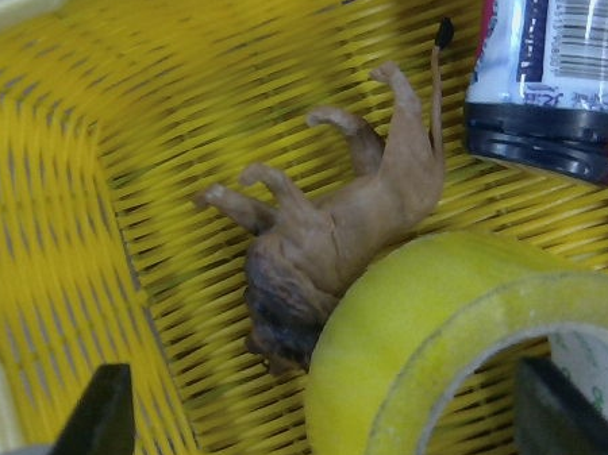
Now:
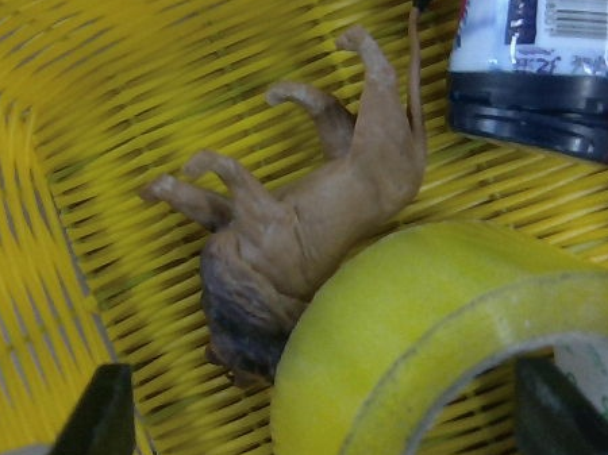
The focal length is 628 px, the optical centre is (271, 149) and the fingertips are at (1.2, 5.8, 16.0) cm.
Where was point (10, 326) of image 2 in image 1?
[77, 313]
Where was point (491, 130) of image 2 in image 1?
[502, 152]
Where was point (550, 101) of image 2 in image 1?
[553, 130]
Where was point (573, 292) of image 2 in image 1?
[570, 288]
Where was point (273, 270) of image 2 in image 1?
[312, 268]
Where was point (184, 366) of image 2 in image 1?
[223, 356]
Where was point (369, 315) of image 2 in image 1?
[398, 306]
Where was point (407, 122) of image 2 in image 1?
[429, 144]
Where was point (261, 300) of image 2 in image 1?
[301, 294]
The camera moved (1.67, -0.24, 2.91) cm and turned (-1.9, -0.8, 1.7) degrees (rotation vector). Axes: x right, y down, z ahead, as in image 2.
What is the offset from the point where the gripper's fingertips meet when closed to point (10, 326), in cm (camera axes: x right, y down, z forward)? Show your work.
Same point in image 1: (77, 313)
Lens distortion: small
With the camera's turn undone = (77, 313) rotated by (1.9, 0.8, -1.7) degrees = (93, 296)
Shift in x = 93 − 10 = 83 px
Pixels from centre = 93 − 271 = -178 px
Depth = (focal length × move right − pixels from centre × move ahead) ÷ shift = (628 × 1.67 − (-178) × 2.91) ÷ 83 = (1048.76 − (-517.98)) ÷ 83 = 1566.74 ÷ 83 = 18.9 cm
Right of the camera = (x − centre x) × depth ÷ focal length = (10 − 271) × 18.9 ÷ 628 = -7.9 cm
Down from the camera = (y − centre y) × depth ÷ focal length = (326 − 149) × 18.9 ÷ 628 = 5.3 cm
From the fingertips = (right, down, depth) − fingertips = (-7.9, 5.3, 18.9) − (1.2, 5.8, 16.0) = (-9.1, -0.5, 2.9) cm
Would closing now pinch that exact spot? no
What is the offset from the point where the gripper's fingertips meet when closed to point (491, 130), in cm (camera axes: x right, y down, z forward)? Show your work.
Same point in image 1: (502, 152)
Lens distortion: small
With the camera's turn undone = (502, 152) rotated by (1.9, 0.8, -1.7) degrees = (512, 124)
Shift in x = 512 − 491 = 21 px
Pixels from centre = 512 − 271 = 241 px
Depth = (focal length × move right − pixels from centre × move ahead) ÷ shift = (628 × 1.67 − 241 × 2.91) ÷ 21 = (1048.76 − 701.31) ÷ 21 = 347.45 ÷ 21 = 16.5 cm
Right of the camera = (x − centre x) × depth ÷ focal length = (491 − 271) × 16.5 ÷ 628 = 5.8 cm
Down from the camera = (y − centre y) × depth ÷ focal length = (130 − 149) × 16.5 ÷ 628 = -0.5 cm
From the fingertips = (right, down, depth) − fingertips = (5.8, -0.5, 16.5) − (1.2, 5.8, 16.0) = (4.6, -6.3, 0.5) cm
Would closing now pinch that exact spot? no
